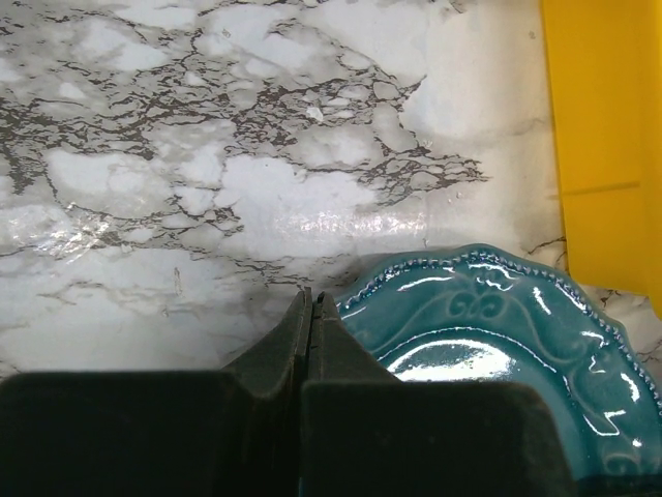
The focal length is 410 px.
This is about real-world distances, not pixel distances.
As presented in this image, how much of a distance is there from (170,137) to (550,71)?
192 millimetres

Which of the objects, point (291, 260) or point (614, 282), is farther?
point (614, 282)

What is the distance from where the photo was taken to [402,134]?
18.4 cm

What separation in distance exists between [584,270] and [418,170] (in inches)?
4.15

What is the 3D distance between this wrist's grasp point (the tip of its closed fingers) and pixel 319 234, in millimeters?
35

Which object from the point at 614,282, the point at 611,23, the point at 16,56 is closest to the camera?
the point at 16,56

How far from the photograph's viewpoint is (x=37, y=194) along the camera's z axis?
0.137m

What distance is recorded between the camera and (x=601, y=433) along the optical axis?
0.197 meters

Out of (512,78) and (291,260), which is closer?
(291,260)

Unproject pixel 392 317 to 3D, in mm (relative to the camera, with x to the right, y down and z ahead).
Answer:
(24, 26, 165)

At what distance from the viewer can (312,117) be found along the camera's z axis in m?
0.170

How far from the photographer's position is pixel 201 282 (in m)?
0.156

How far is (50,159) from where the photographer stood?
138 millimetres

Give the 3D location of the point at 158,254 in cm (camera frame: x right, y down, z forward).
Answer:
(-6.6, 0.0, 15.1)

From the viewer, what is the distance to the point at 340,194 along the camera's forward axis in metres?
0.175

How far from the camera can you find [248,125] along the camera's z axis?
16.1 centimetres

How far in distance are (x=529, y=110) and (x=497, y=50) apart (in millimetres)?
35

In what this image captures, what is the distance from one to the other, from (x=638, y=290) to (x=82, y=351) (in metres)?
0.230

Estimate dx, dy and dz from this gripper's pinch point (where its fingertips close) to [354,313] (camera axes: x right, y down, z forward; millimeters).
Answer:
(14, 5, 10)

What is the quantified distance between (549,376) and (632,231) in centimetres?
7.6

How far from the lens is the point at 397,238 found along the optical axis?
18.5cm

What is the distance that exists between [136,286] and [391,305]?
0.098 m

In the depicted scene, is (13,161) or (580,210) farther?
(580,210)

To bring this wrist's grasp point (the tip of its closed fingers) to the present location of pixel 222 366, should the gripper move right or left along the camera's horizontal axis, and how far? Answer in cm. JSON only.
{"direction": "left", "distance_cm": 3.8}

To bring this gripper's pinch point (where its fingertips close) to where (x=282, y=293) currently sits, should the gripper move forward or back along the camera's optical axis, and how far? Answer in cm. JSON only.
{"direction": "forward", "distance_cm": 1.8}

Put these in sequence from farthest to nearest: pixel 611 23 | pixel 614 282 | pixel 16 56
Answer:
1. pixel 614 282
2. pixel 611 23
3. pixel 16 56

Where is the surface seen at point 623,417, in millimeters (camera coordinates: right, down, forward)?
(141, 80, 195)
